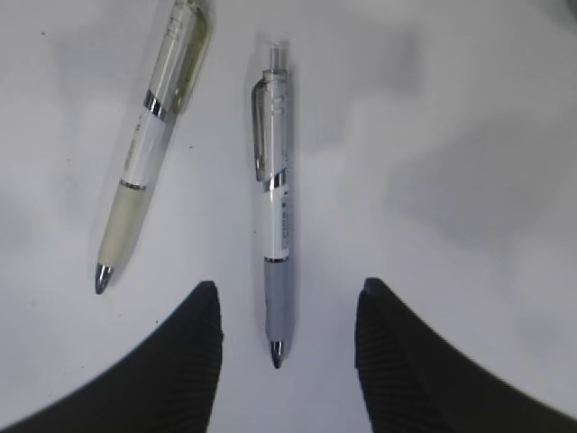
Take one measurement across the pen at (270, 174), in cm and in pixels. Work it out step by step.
Actual size ≈ 13.7 cm
Endpoints: (269, 66), (273, 361)
Size in pixels = √((273 - 269)² + (361 - 66)²) = 295 px
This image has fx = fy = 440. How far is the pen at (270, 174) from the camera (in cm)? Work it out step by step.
Distance from the camera = focal length · actual size / size in pixels = 440 · 13.7 / 295 = 20.4 cm
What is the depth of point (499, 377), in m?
0.223
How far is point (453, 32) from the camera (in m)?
0.195
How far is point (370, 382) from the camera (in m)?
0.105
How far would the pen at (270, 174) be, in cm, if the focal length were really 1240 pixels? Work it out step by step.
Distance from the camera = focal length · actual size / size in pixels = 1240 · 13.7 / 295 = 57.6 cm
